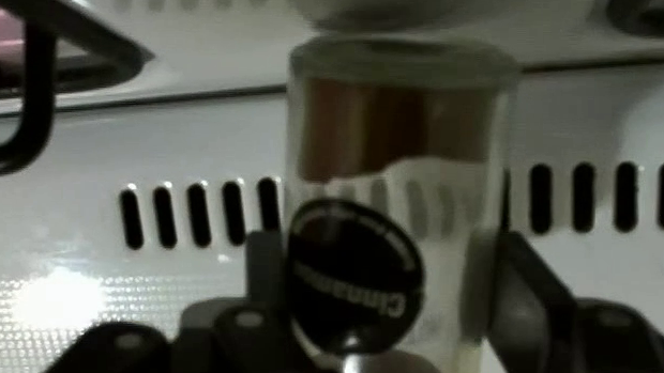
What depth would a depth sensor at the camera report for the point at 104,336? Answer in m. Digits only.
0.114
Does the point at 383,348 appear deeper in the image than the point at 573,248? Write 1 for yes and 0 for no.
0
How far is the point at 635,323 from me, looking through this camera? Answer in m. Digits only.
0.131
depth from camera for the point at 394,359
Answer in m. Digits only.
0.147
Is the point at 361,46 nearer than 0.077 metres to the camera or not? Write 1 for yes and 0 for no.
0
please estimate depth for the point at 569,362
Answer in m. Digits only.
0.129
